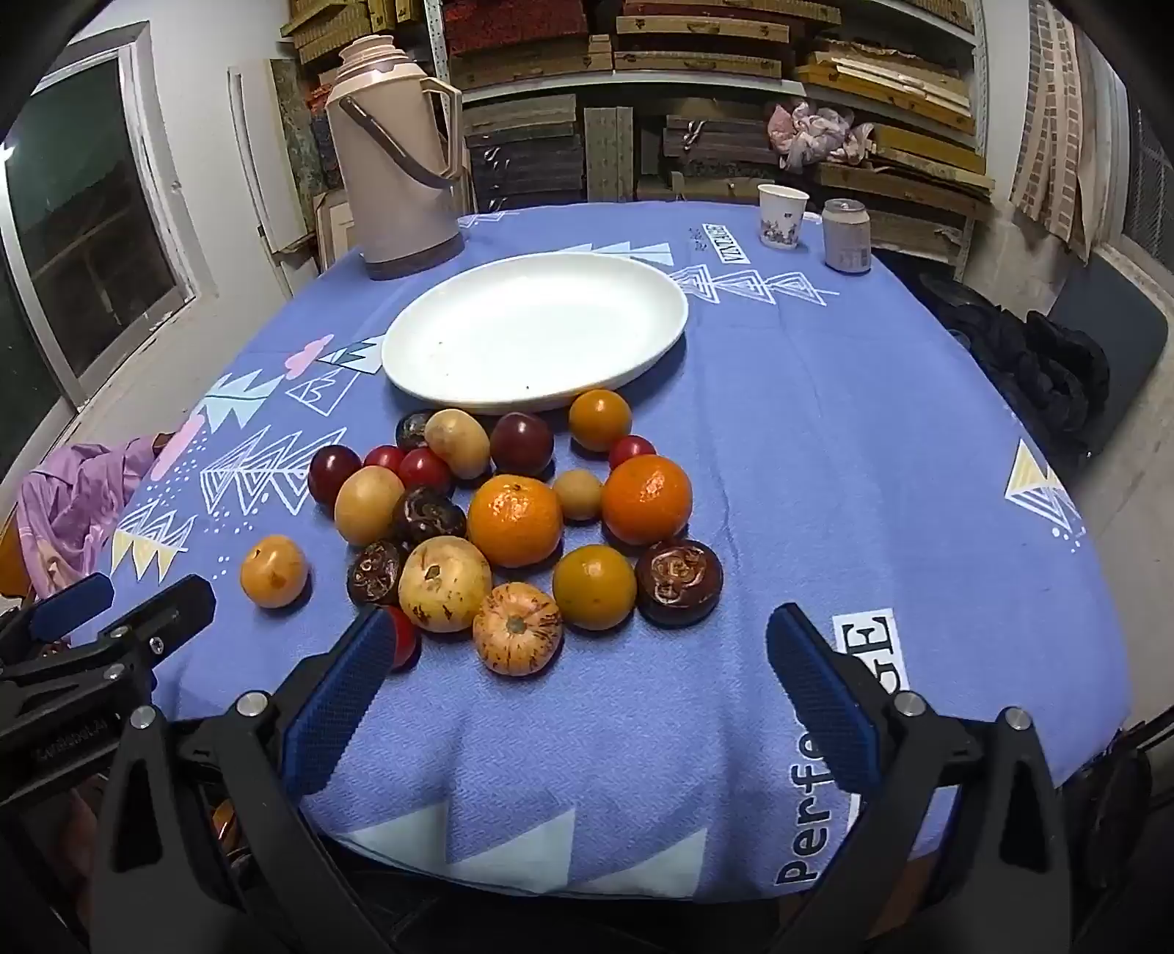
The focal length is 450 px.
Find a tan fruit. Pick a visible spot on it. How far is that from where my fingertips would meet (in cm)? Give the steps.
Where the fingertips would meet: at (583, 608), depth ~ 12.9 cm
Tan fruit: at (519, 621), depth ~ 18.0 cm
Forward = object depth - fingertip depth = 18.0 - 12.9 = 5.1 cm
Right of the fingertips ~ -2.6 cm
Down from the fingertips ~ 2.0 cm
Straight-line distance = sqrt(forward**2 + right**2 + down**2) = sqrt(5.1**2 + (-2.6)**2 + 2.0**2) = 6.1 cm
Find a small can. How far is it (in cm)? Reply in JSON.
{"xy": [845, 216], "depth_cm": 40.5}
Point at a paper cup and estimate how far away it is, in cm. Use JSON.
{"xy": [780, 203], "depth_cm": 46.6}
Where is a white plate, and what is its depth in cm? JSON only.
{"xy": [532, 332], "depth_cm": 37.7}
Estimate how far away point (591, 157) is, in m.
1.217
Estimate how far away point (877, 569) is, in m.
0.201
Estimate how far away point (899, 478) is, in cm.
23.9
